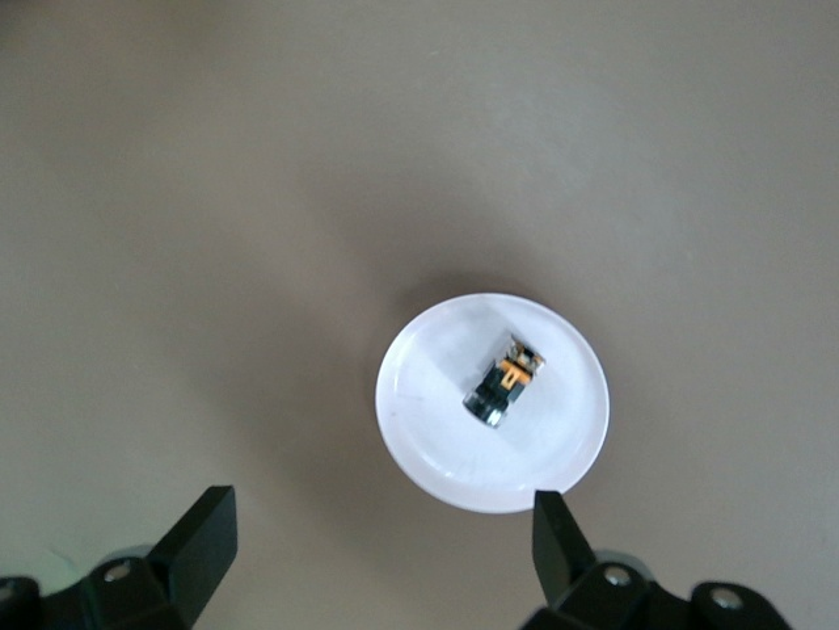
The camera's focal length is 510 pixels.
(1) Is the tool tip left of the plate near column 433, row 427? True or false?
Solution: true
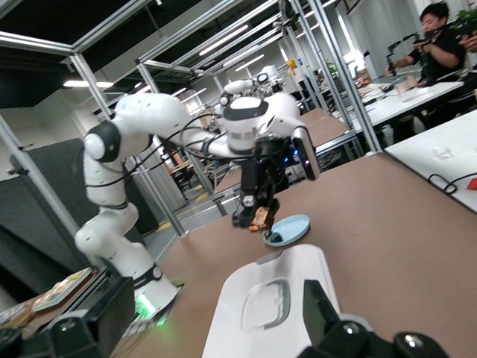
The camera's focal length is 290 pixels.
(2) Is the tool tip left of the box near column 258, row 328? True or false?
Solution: true
